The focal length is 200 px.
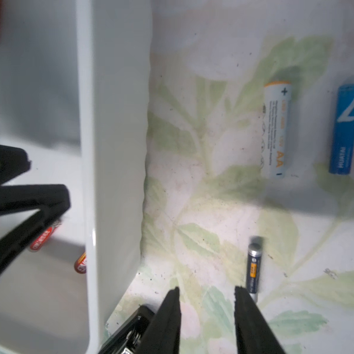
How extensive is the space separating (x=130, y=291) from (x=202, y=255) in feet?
0.270

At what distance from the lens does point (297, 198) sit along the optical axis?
116 millimetres

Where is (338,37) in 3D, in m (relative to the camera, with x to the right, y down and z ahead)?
(0.082, -0.066, 0.092)

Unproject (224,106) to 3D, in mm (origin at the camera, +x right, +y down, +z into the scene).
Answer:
(29, -40, 120)

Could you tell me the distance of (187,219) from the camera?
0.482 ft

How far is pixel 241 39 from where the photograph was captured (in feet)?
0.356

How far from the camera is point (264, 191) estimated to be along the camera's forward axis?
0.402 feet

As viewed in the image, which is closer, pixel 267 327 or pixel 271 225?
pixel 267 327

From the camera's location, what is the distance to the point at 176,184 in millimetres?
144

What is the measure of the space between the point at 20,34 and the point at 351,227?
0.252m

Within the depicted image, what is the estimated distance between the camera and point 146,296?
7.10 inches

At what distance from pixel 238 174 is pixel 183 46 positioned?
80mm

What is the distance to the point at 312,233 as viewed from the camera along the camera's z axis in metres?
0.118

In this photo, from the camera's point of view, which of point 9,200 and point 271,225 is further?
point 271,225

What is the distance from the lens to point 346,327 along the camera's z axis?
0.124 meters

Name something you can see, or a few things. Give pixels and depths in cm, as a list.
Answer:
- dark blue battery [253, 269]: 13.0 cm

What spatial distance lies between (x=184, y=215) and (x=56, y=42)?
0.142 metres

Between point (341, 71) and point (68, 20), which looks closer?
point (341, 71)
